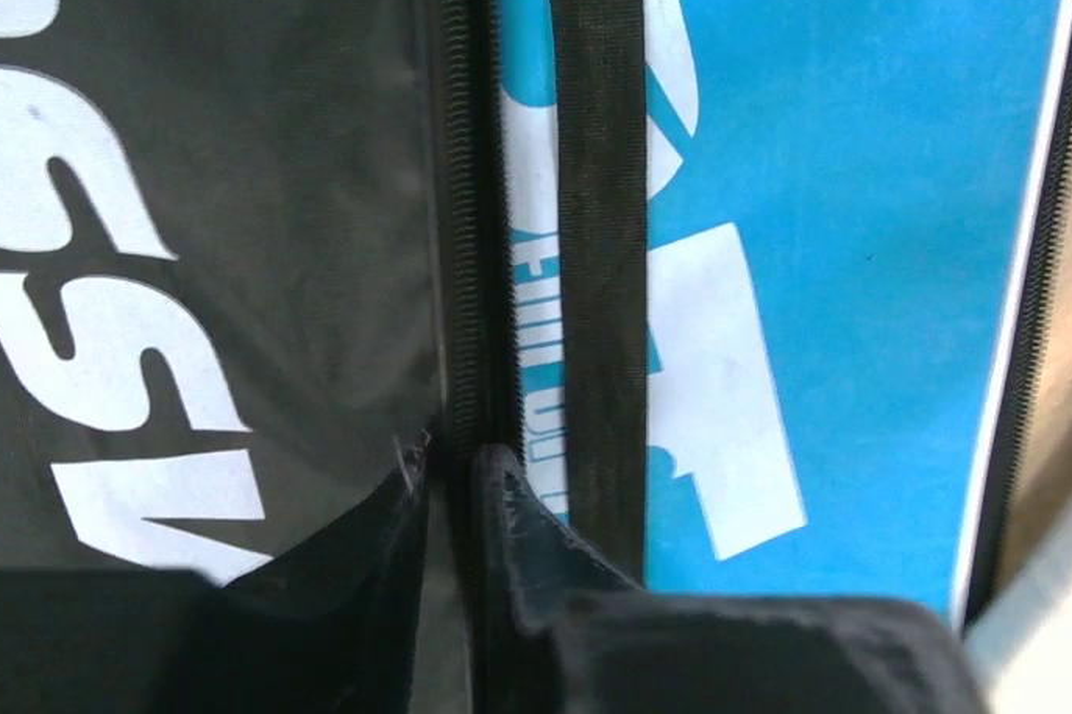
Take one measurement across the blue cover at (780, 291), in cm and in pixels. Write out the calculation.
Physical span ≈ 8.4 cm
Opposite edges: (651, 291), (1016, 291)
Span in the image = 1016 - 651 = 365 px
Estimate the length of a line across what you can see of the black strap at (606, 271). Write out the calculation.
Physical span ≈ 1.9 cm
Opposite edges: (562, 273), (645, 271)
Span in the image = sqrt((645 - 562)^2 + (273 - 271)^2) = 83 px
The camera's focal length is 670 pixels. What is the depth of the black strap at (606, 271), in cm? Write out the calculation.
Distance from the camera = focal length * physical span / span in the image = 670 * 1.9 / 83 = 15.3 cm
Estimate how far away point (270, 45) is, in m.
0.14
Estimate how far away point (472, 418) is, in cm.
15.3
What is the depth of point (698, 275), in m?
0.15
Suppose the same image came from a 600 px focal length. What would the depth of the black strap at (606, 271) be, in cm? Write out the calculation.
Distance from the camera = focal length * physical span / span in the image = 600 * 1.9 / 83 = 13.7 cm
